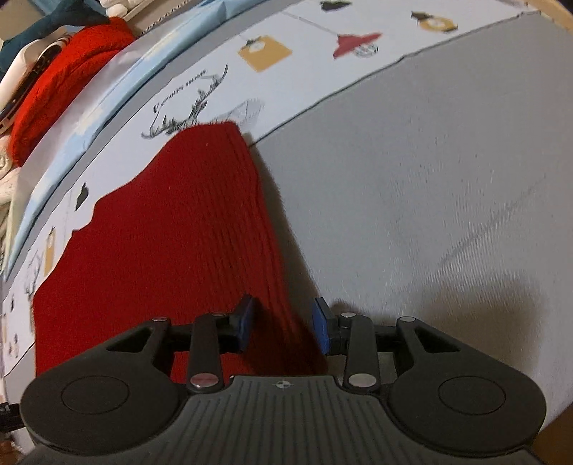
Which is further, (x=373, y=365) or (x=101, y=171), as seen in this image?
(x=101, y=171)

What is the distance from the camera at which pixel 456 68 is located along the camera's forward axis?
0.668 feet

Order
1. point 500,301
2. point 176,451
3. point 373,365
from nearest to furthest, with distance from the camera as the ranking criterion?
point 176,451 → point 373,365 → point 500,301

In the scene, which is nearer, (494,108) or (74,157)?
(494,108)

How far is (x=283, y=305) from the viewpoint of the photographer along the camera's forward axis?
14.7 centimetres

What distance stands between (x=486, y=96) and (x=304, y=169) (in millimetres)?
205

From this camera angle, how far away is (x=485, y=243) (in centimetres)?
14.8

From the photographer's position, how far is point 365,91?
9.31 inches

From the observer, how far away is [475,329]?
133 millimetres

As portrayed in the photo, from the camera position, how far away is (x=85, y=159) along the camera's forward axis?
50.3 centimetres

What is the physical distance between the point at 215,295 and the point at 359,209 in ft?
0.394

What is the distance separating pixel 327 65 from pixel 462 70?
0.534 ft

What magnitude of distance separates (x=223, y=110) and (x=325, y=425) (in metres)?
0.350

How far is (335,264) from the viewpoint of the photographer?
0.189 metres

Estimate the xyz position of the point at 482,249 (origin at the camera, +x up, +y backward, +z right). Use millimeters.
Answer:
(-6, -148, 135)

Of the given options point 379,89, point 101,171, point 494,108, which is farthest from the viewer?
point 101,171

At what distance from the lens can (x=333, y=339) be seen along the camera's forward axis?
9.5cm

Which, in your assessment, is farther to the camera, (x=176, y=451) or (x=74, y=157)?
(x=74, y=157)

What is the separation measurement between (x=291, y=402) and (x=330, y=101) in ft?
0.887

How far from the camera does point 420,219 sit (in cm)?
17.4

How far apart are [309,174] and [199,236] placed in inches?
4.25

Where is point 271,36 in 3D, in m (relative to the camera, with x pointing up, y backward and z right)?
(0.343, -0.354, -0.022)

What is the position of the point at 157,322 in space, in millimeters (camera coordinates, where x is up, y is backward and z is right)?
(-30, -86, -46)
